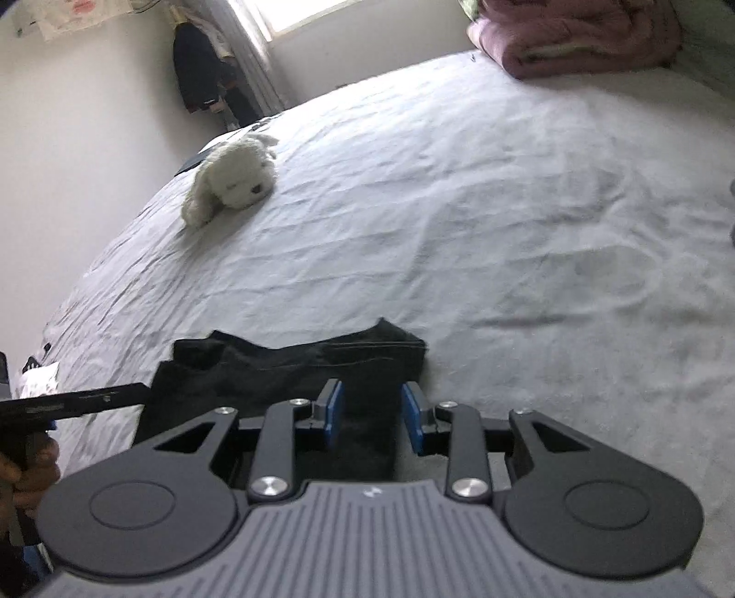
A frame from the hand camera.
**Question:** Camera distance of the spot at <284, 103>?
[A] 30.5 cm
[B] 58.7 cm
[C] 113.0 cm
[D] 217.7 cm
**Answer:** D

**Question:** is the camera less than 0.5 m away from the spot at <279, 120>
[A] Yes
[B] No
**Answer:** B

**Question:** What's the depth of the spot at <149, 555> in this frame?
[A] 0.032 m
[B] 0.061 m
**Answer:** A

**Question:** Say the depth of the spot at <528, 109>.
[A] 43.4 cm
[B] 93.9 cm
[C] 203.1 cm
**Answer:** A

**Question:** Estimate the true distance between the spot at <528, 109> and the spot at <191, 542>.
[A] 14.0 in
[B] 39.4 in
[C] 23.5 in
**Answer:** C

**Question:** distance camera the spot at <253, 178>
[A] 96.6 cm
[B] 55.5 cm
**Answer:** B

